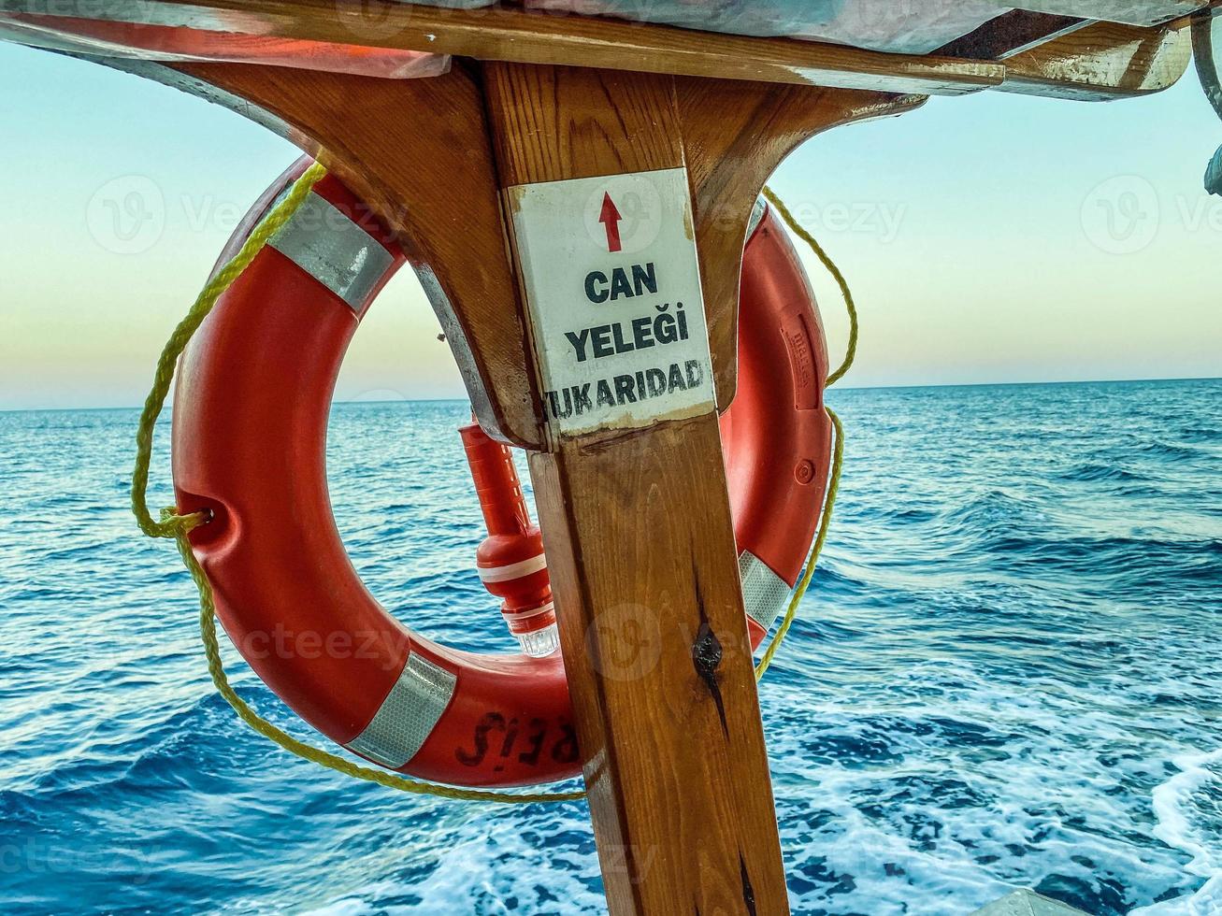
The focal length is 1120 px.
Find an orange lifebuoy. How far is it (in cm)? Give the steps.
Position in the image: (305, 549)
Edges: (182, 509), (823, 490)
Size in the image = √((823 − 182)² + (509 − 490)²) = 641 px
Physical size ≈ 71.6 cm
Distance = focal length × physical size / size in the image = 1120 × 71.6 / 641 = 125.1 cm
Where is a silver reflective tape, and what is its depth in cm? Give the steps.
Position in the image: (334, 250)
Edges: (293, 218), (377, 285)
Size in the image = √((377 − 293)² + (285 − 218)²) = 107 px
Physical size ≈ 11.8 cm
Distance = focal length × physical size / size in the image = 1120 × 11.8 / 107 = 123.5 cm
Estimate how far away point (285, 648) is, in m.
1.223
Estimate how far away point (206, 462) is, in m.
1.218
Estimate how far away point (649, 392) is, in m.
1.044
